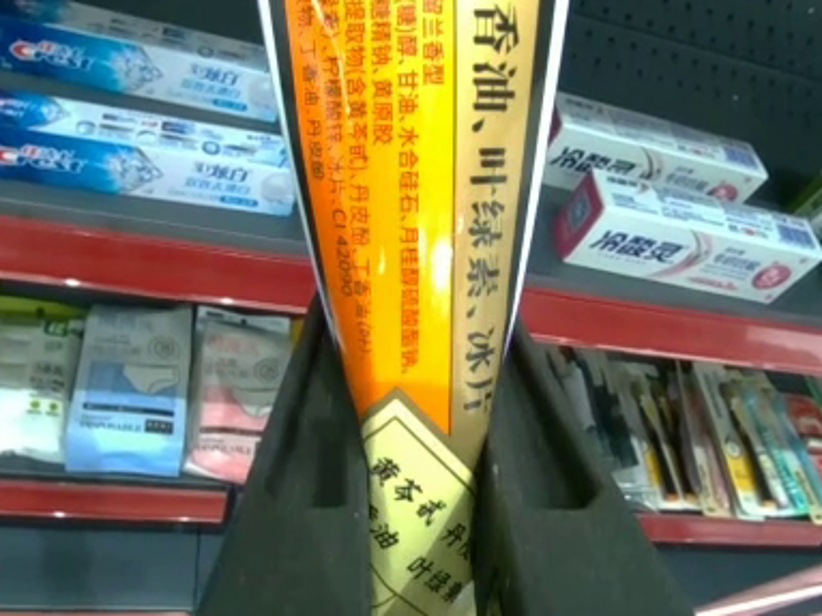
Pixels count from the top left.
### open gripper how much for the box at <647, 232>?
Roughly 0.066 meters

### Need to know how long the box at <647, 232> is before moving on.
Roughly 0.194 meters

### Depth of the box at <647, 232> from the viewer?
Roughly 0.492 meters

